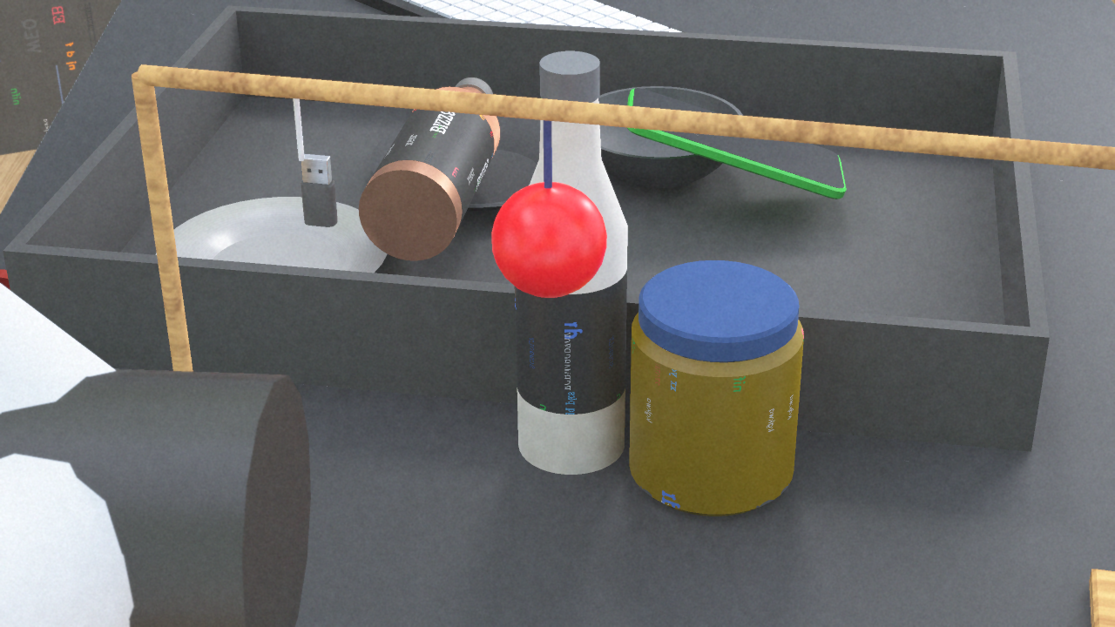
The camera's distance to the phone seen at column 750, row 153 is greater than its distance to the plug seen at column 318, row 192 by 16.2 inches.
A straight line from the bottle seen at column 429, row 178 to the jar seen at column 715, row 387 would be 11.4 inches long.
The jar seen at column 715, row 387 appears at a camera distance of 35.0 inches.
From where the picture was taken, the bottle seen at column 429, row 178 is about 43.2 inches away.
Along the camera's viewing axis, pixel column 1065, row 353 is 42.3 inches out.
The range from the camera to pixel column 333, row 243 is 46.6 inches.
